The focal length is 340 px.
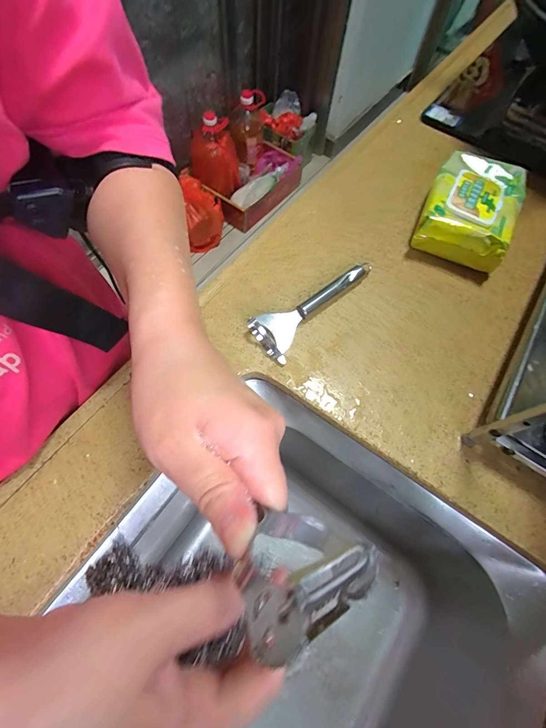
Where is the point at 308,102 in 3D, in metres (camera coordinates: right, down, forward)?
(0.175, -1.298, 1.691)

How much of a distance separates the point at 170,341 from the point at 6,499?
260 mm

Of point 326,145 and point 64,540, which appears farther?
point 326,145

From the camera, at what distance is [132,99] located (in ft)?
0.713

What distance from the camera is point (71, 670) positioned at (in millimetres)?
121

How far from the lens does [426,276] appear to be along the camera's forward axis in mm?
438

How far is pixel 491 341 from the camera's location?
1.314 feet

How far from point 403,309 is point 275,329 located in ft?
0.531

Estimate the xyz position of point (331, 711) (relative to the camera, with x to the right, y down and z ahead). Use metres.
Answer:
(0.070, 0.414, 0.405)

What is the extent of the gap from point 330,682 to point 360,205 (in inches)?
24.86

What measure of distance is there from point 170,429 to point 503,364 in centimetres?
38.9

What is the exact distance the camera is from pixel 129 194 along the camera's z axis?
218 mm

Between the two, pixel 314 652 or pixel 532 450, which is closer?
pixel 532 450

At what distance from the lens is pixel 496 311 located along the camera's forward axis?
42.2cm

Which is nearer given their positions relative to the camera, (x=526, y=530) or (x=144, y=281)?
(x=144, y=281)

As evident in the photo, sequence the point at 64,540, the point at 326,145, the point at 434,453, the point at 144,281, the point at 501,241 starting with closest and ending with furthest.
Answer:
the point at 144,281, the point at 64,540, the point at 434,453, the point at 501,241, the point at 326,145

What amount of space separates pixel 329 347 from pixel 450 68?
700 mm

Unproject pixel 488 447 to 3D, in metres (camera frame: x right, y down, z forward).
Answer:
(0.216, 0.084, 0.340)

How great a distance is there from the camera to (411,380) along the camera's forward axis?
372 millimetres

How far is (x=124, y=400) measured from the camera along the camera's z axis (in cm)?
34.2

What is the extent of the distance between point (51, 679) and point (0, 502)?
23.4 centimetres

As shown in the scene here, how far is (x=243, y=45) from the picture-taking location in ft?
4.707

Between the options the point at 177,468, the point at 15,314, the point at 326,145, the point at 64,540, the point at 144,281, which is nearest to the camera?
the point at 177,468
